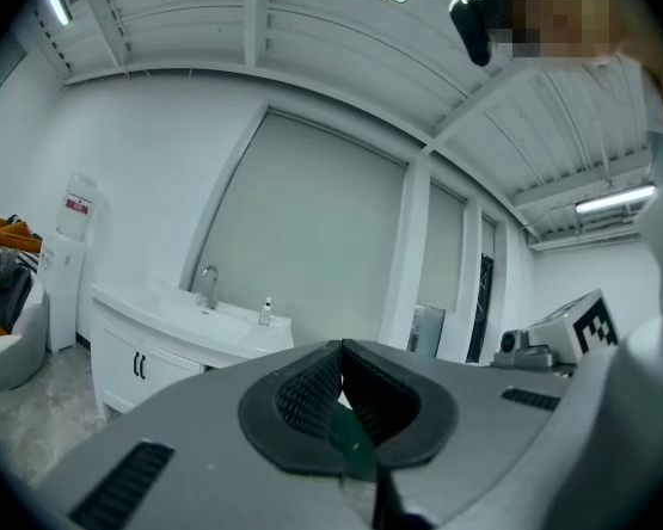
(1) Pick the farther one: the point at x=483, y=258 or the point at x=278, y=293.
Solution: The point at x=483, y=258
(2) how far between the point at x=453, y=226 and the point at x=329, y=254
Give it in m.
Solution: Approx. 1.63 m
(3) Say which is nearer to the lens: the point at x=453, y=226 or the point at x=214, y=199.
Solution: The point at x=214, y=199
